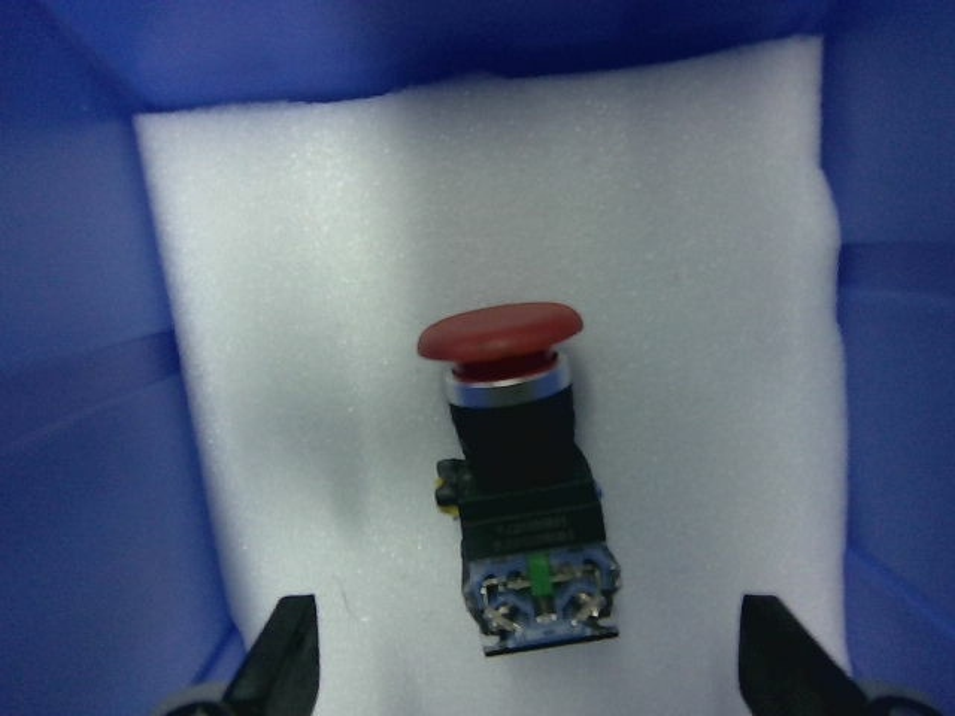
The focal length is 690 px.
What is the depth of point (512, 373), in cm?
16.6
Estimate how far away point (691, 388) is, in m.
0.195
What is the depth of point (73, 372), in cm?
15.1
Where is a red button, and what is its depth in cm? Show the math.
Pixel: (499, 342)
Endpoints: (420, 353), (579, 331)
Apparent span = sqrt((579 - 420)^2 + (353 - 331)^2) = 161 px
Actual span ≈ 4.0 cm
Distance = focal length * actual span / apparent span = 690 * 4.0 / 161 = 17.1 cm
